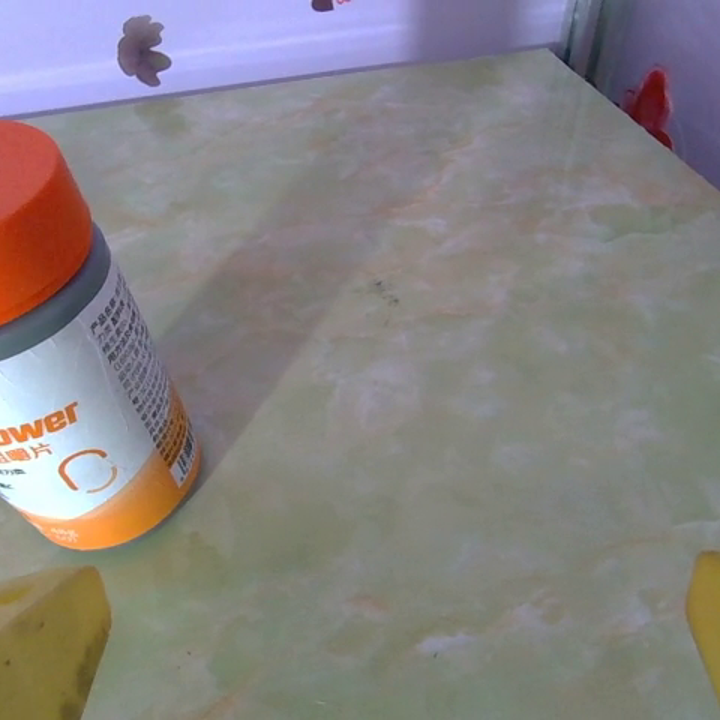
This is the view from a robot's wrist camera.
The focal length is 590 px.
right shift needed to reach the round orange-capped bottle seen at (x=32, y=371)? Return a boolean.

False

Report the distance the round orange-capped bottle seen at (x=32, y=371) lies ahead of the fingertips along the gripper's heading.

3.6 centimetres.

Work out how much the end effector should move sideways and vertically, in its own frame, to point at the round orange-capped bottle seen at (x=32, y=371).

7.3 centimetres to the left, then 2.1 centimetres up.

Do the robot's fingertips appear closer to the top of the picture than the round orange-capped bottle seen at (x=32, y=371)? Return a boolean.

False.

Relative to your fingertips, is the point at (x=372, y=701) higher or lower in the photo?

Lower.

